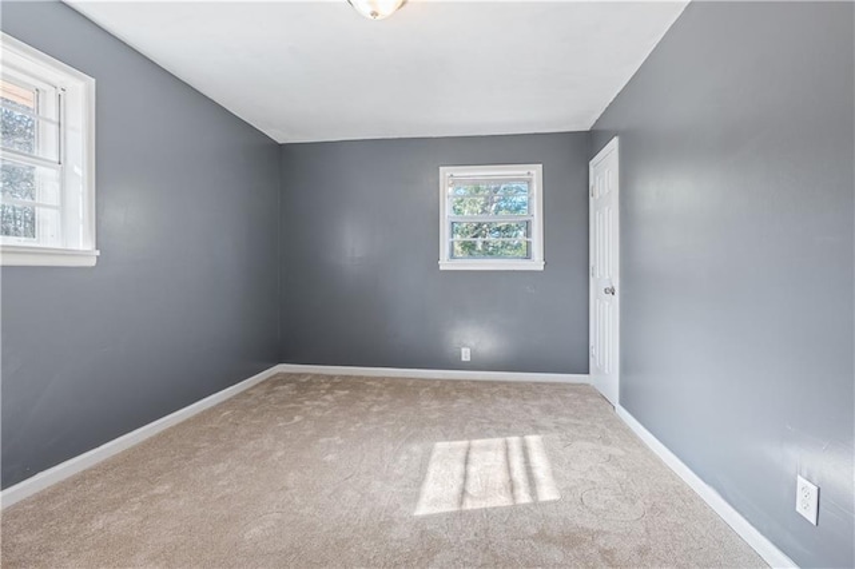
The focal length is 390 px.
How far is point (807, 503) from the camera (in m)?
1.24
